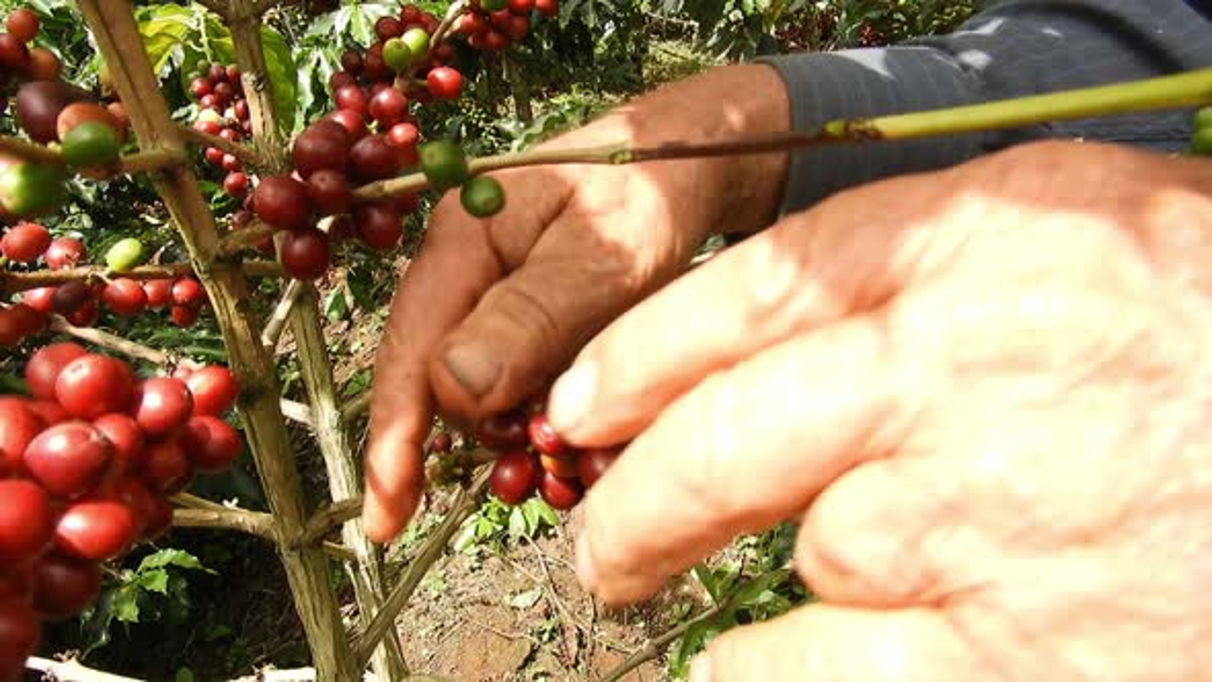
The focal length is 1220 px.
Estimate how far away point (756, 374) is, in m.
0.216
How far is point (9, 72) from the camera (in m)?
0.290
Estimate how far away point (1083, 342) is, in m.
0.203
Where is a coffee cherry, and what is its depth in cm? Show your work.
Position in the image: (95, 528)
Opposite edges: (56, 533), (134, 526)
Span in the image = √((134 − 56)² + (533 − 526)²) = 78 px
Physical span ≈ 1.5 cm
Distance = focal length × physical span ÷ span in the image = 1220 × 1.5 ÷ 78 = 23.5 cm
